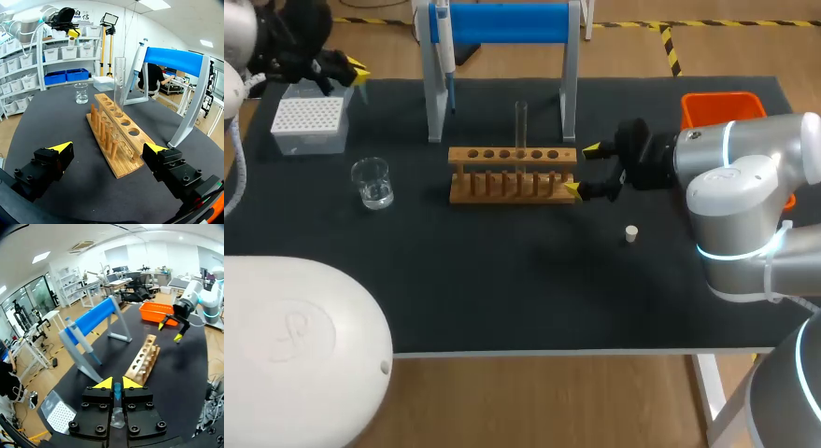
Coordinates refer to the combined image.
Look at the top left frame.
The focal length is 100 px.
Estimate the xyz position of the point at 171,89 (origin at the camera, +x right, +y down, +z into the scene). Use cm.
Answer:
(207.7, -74.6, 288.8)

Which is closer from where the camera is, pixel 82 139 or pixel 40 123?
pixel 82 139

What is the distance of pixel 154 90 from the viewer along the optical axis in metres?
1.71

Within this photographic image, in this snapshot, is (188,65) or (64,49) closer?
(188,65)

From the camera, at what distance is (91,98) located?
49.0cm

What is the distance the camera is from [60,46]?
5.043 ft

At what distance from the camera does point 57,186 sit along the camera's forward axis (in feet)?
0.44

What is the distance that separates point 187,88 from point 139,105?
1445mm

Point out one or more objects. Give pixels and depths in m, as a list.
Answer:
- tube (119,84): 0.177 m

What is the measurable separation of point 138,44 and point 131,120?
10.009ft

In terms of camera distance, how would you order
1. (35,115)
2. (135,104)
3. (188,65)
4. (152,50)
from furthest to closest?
(135,104), (35,115), (152,50), (188,65)

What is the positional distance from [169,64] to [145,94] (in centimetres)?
25.6

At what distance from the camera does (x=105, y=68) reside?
229.0cm

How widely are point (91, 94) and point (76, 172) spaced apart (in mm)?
436

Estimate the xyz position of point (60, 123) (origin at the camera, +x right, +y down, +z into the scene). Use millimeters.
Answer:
(-180, 42, 307)

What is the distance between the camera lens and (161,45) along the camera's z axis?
266.7 centimetres

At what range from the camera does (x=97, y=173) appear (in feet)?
0.59

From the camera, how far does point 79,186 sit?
14.6 centimetres
